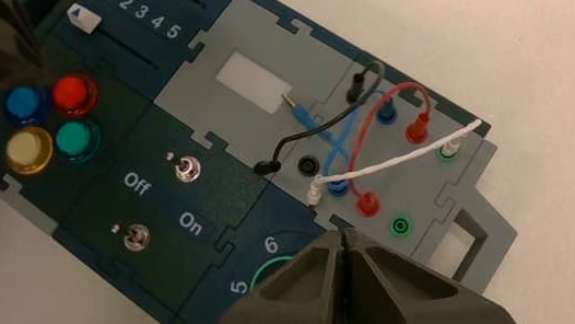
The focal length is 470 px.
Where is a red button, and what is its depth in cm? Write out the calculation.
Position in the image: (75, 88)
Endpoints: (53, 95), (96, 95)
Size in pixels = 96 - 53 = 43 px
True size ~ 2.8 cm
Distance = focal length * true size / size in pixels = 470 * 2.8 / 43 = 30.6 cm
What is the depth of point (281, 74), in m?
0.316
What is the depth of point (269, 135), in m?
0.306
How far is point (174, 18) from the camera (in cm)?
33.0
